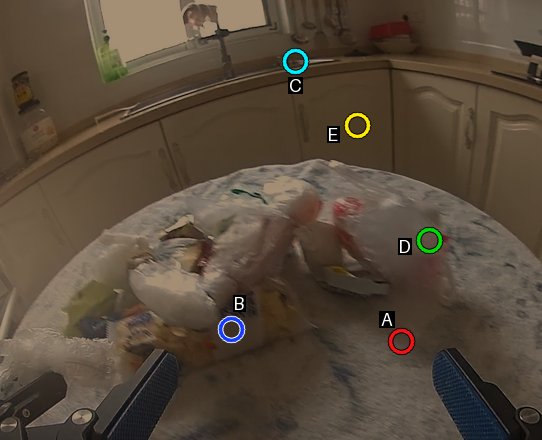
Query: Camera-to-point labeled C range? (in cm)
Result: 125.7
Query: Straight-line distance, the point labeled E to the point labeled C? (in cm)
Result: 46.6
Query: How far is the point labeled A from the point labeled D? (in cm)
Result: 6.6
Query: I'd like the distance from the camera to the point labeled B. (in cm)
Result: 17.8
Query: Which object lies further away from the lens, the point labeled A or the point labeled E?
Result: point labeled E
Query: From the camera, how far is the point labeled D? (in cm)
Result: 16.1
